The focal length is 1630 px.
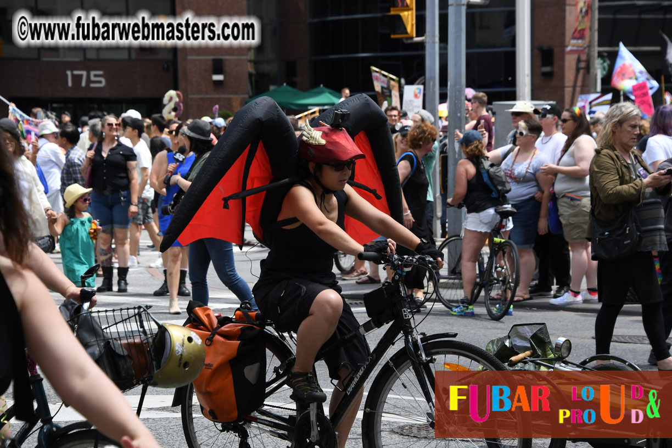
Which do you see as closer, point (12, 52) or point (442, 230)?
point (442, 230)

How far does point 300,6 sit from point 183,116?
12737 mm

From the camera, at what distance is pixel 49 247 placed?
11.6 m

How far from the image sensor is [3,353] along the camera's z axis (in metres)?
3.59

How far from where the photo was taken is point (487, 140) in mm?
26750

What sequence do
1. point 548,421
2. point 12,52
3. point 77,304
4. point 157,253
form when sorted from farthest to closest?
point 12,52, point 157,253, point 548,421, point 77,304

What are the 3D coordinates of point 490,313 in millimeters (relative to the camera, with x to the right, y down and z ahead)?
(1560, 910, 16516)

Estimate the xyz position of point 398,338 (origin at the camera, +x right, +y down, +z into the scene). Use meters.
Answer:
(0.29, 0.52, 7.44)

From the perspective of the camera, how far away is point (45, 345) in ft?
11.9

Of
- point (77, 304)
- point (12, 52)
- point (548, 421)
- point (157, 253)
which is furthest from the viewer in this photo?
point (12, 52)

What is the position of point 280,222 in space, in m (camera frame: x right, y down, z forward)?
(-0.26, -0.01, 7.78)

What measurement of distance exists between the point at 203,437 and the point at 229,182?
139cm

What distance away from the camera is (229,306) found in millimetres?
17953

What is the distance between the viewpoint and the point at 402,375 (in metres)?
7.18

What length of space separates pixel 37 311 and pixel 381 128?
543 centimetres

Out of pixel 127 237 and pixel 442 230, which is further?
pixel 442 230

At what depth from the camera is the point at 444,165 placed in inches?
1078

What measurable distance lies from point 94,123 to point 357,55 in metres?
48.1

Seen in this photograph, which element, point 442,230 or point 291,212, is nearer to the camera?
point 291,212

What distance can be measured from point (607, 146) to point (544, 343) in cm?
352

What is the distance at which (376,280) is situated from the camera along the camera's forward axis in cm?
2105

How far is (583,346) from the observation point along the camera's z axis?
14.0 metres

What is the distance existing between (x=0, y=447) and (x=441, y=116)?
3023 cm
